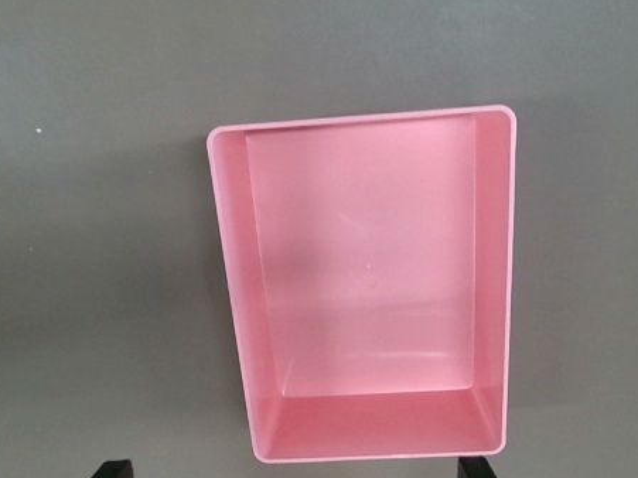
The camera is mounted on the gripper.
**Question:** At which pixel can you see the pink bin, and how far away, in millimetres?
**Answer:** column 364, row 287, 570 mm

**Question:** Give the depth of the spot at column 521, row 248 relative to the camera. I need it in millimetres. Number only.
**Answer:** 546

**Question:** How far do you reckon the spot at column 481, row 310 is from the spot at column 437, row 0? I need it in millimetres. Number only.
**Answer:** 293

